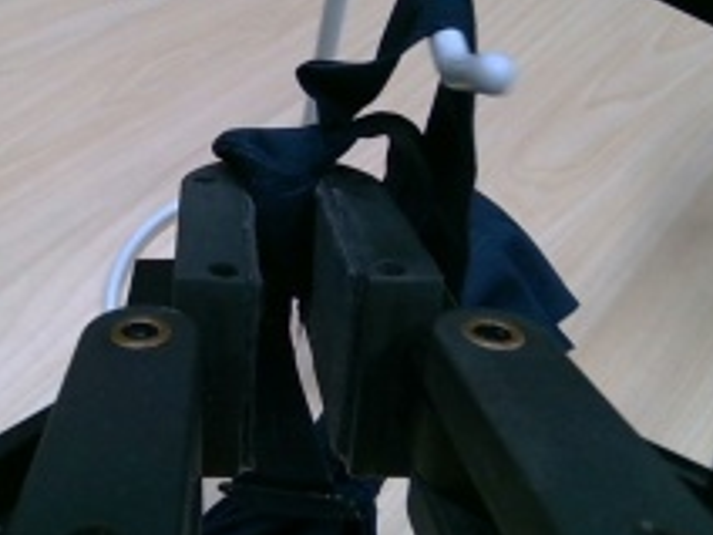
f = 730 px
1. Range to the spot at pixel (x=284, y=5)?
About 17.4 inches
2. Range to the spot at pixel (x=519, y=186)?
About 15.3 inches
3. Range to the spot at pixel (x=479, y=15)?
About 19.0 inches
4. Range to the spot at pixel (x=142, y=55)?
About 15.1 inches
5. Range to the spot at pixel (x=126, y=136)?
About 13.5 inches
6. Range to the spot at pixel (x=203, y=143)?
About 13.9 inches
